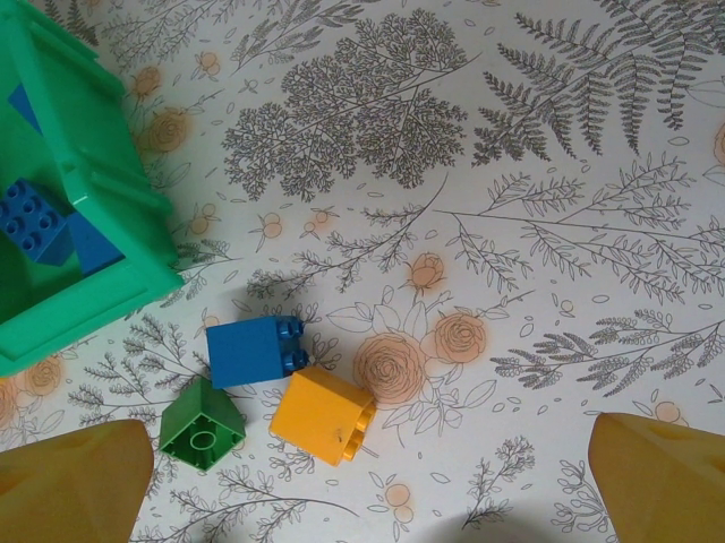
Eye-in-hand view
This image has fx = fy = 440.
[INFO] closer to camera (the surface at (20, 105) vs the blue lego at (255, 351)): blue lego at (255, 351)
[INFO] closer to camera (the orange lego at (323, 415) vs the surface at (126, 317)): orange lego at (323, 415)
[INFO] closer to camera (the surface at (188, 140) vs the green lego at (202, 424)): green lego at (202, 424)
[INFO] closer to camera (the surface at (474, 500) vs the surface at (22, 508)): surface at (22, 508)
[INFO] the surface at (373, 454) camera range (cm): 24
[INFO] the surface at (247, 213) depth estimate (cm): 26
